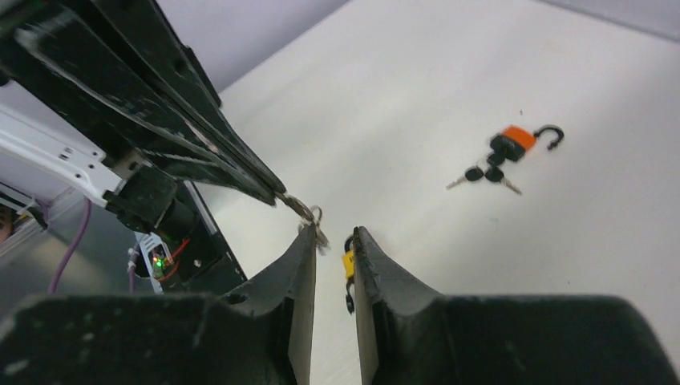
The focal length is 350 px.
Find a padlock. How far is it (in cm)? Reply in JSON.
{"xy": [513, 142], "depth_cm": 46.8}
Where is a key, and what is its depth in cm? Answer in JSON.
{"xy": [473, 176], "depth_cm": 48.1}
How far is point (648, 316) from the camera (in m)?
0.349
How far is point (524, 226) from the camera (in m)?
0.430
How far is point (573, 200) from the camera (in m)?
0.429
